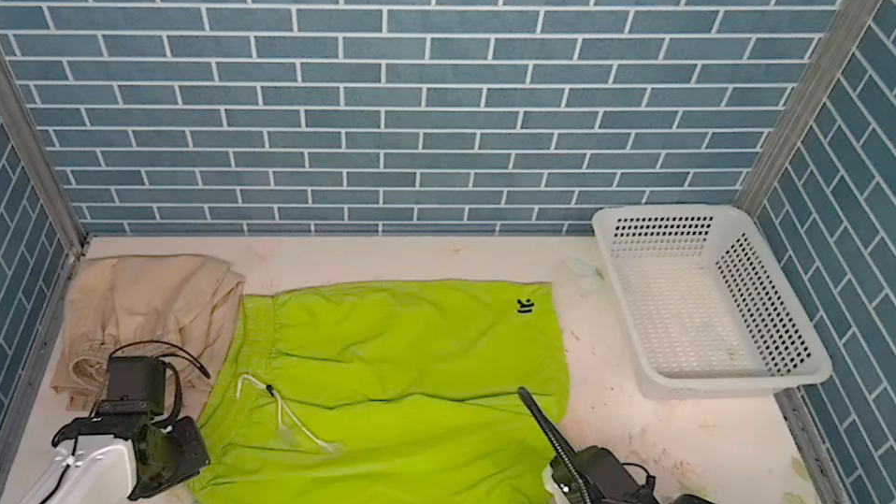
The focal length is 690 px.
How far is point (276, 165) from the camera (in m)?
1.169
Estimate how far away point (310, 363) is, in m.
1.038
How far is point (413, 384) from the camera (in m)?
1.042
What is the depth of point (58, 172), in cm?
117.9
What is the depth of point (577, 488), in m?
0.677
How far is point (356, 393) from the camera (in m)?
1.032
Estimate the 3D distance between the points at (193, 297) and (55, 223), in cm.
33.8
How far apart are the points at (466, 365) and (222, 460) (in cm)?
39.0
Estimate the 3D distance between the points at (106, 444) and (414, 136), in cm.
70.9
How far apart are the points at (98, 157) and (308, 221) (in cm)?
37.3
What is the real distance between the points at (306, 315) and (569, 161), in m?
0.512
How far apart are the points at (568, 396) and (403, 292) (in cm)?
31.6
